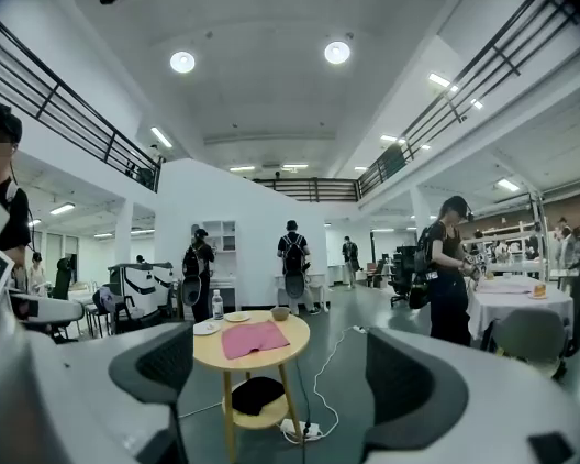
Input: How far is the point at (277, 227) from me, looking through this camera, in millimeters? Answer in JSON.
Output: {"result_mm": 3439}
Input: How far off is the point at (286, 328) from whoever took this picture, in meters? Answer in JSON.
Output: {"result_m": 0.737}
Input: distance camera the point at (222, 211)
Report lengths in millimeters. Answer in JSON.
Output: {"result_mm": 3368}
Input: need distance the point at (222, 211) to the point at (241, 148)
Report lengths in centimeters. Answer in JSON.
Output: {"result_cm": 403.6}
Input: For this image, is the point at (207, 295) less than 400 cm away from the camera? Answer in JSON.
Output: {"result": true}
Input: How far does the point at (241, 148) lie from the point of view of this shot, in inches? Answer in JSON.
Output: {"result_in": 241.9}
